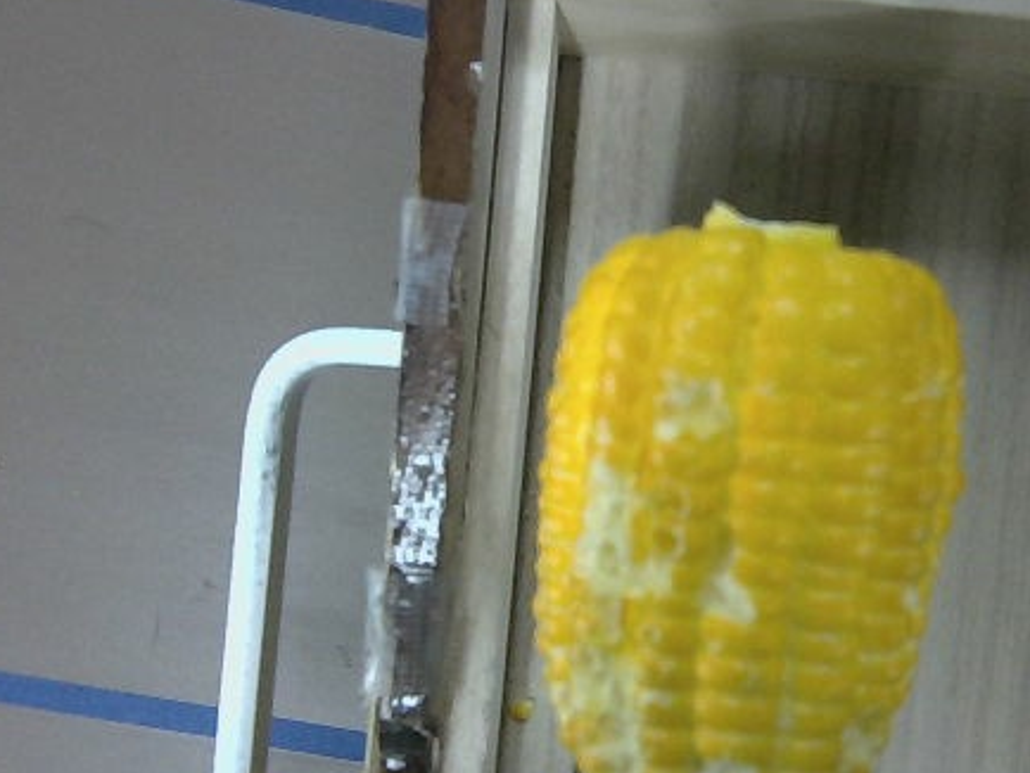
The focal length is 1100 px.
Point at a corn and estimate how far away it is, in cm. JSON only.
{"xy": [753, 406], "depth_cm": 11.4}
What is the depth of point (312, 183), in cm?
36.4
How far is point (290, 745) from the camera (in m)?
0.364
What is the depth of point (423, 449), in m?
0.183
